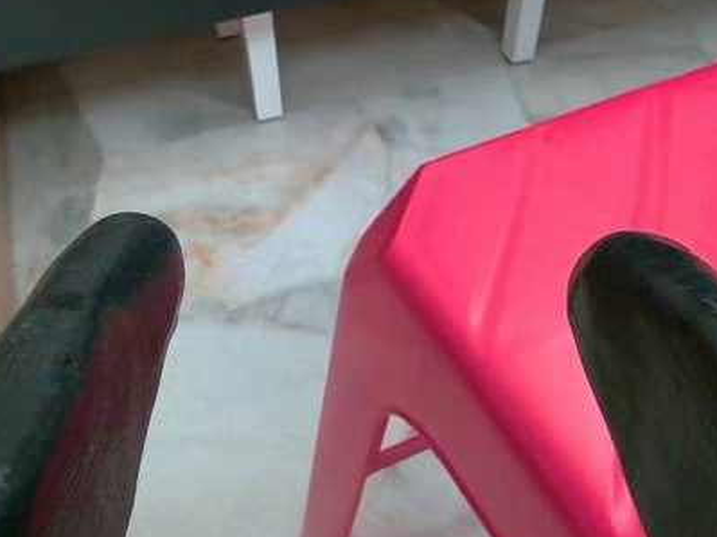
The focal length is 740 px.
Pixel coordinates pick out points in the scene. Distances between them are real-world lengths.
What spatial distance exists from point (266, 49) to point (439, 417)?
78.5 centimetres

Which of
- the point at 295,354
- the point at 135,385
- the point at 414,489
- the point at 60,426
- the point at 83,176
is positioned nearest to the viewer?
the point at 60,426

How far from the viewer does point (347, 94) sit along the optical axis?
1.069 m

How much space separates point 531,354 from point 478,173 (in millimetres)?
88

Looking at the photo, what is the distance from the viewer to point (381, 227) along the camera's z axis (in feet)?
0.922

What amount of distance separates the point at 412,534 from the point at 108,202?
561 millimetres

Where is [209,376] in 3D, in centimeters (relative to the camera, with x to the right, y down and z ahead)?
(-15.5, 11.2, 75.0)

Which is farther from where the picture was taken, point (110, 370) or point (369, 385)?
point (369, 385)

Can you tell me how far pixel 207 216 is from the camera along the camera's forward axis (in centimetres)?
90.3

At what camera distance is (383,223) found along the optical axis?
0.925 feet

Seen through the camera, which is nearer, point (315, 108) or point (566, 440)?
point (566, 440)

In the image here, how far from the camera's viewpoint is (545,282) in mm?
244

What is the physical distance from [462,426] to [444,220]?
7.7 cm

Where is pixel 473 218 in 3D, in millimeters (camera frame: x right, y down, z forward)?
(42, -19, 268)

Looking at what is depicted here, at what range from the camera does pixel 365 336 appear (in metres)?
0.293

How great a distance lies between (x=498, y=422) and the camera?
214mm

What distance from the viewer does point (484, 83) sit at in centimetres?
108.0

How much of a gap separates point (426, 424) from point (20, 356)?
20.6 centimetres

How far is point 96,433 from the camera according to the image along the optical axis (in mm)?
69

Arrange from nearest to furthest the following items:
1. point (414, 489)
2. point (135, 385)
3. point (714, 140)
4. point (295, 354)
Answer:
point (135, 385) → point (714, 140) → point (414, 489) → point (295, 354)

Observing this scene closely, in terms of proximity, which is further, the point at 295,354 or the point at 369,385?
the point at 295,354

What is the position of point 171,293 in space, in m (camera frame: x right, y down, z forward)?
(-0.027, 0.004, 0.102)
